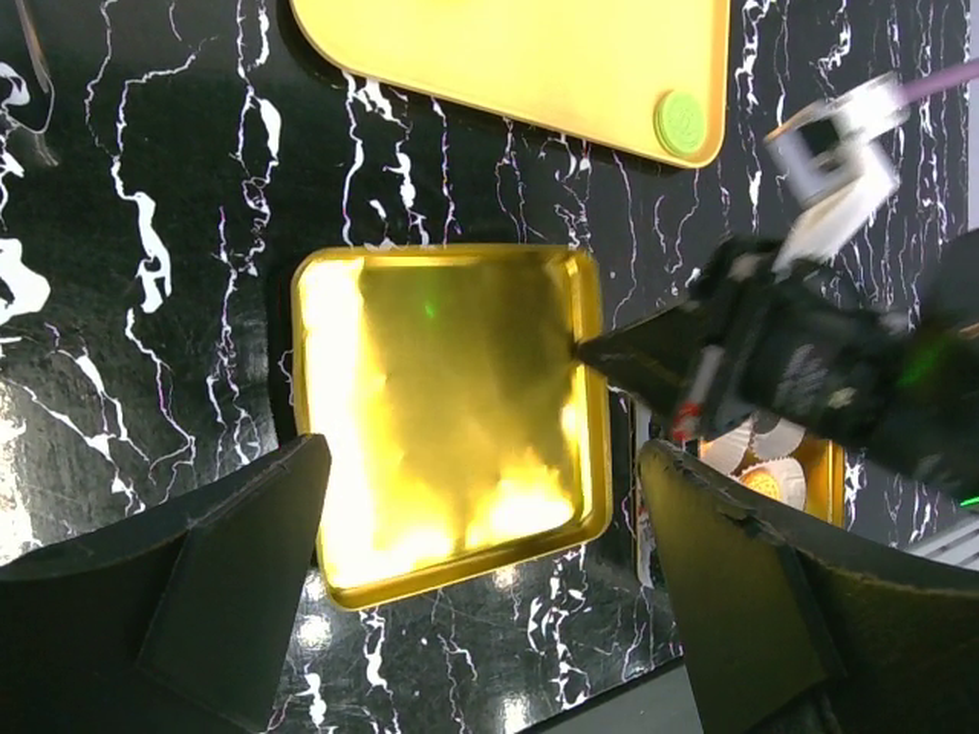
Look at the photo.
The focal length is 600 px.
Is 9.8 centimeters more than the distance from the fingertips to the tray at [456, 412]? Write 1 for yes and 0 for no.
0
